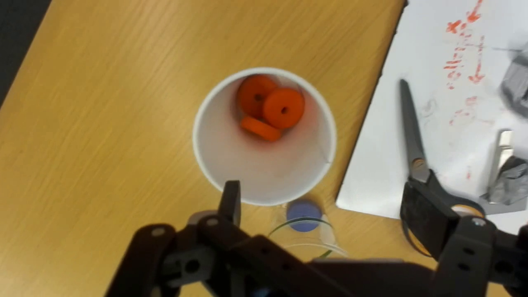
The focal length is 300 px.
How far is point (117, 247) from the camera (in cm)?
36.0
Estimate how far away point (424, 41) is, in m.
0.250
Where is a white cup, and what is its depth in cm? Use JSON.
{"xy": [279, 168], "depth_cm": 23.1}
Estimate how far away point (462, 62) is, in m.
0.254
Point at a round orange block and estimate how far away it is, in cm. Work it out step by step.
Pixel: (283, 107)
Edge pixels: (274, 126), (293, 89)
Apparent size = sqrt((293 - 274)^2 + (126 - 89)^2) = 42 px
Real size: about 3.6 cm
Depth = focal length * real size / apparent size = 300 * 3.6 / 42 = 25.7 cm
